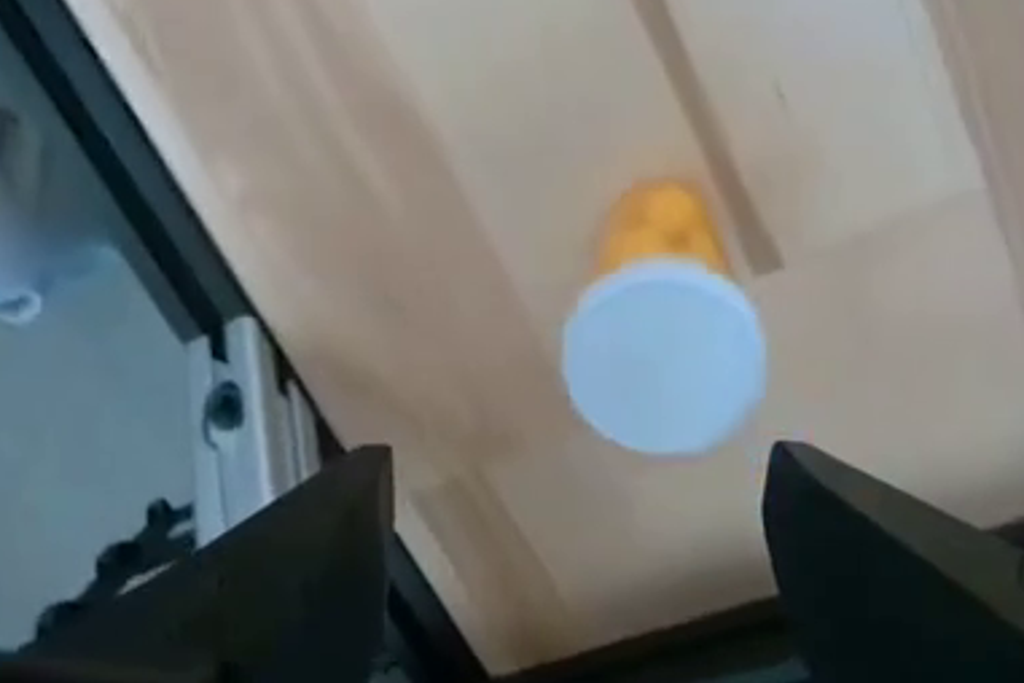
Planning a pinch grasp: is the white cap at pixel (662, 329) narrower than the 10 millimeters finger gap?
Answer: No.
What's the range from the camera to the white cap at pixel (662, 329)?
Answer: Approximately 10.9 centimeters.
